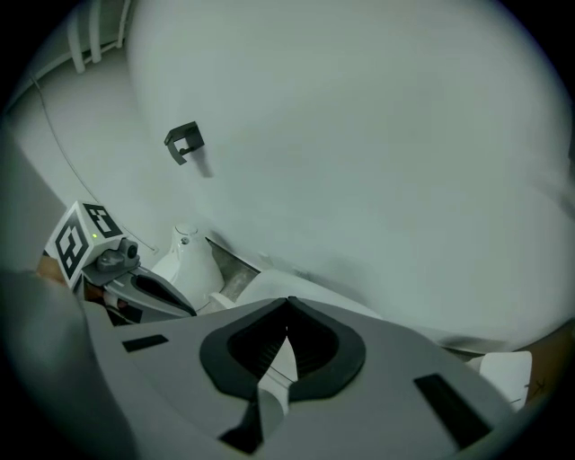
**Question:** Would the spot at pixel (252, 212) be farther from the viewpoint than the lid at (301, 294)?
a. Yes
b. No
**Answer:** a

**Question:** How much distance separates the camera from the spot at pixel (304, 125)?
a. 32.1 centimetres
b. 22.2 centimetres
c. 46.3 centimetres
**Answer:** b

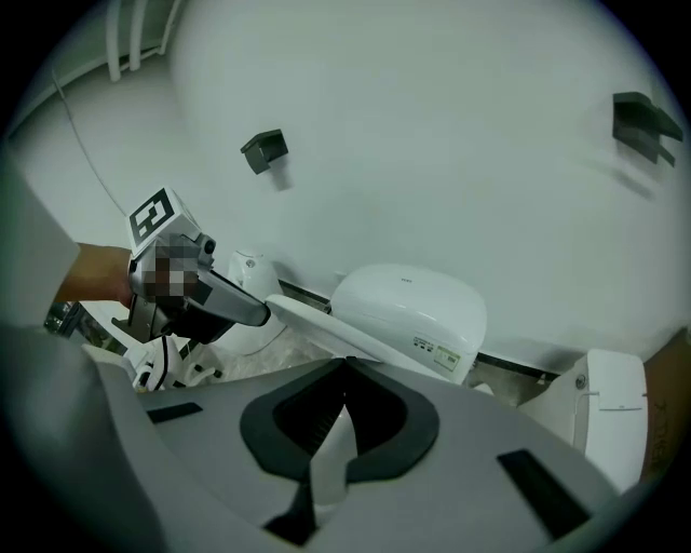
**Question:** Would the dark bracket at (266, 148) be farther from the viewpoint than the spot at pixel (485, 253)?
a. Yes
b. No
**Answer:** a

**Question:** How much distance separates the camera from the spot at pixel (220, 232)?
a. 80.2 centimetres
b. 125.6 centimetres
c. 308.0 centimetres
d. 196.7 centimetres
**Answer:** b

